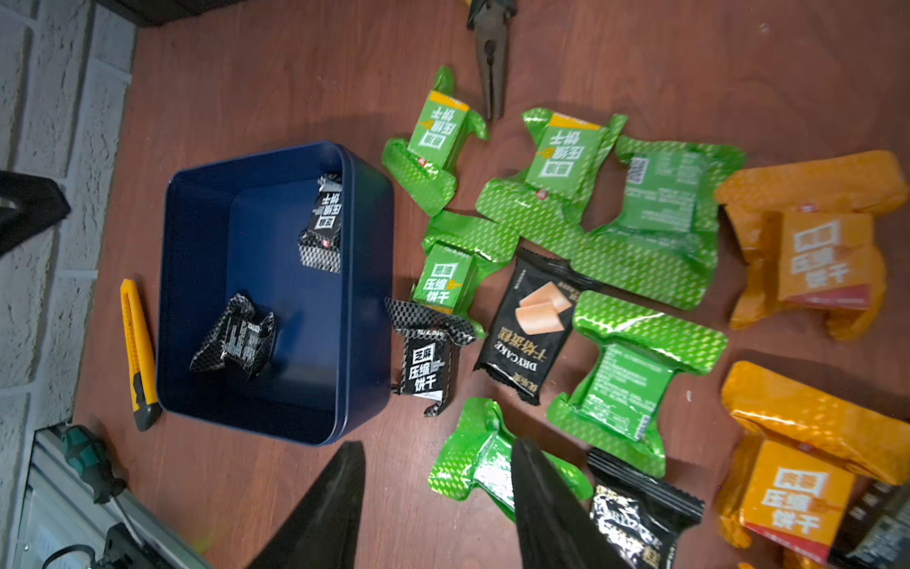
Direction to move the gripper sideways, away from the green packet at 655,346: left.
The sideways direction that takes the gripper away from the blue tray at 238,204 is right.
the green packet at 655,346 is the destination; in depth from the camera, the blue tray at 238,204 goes closer
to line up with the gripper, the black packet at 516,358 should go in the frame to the left.
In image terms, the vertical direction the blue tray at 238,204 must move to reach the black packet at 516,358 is down.
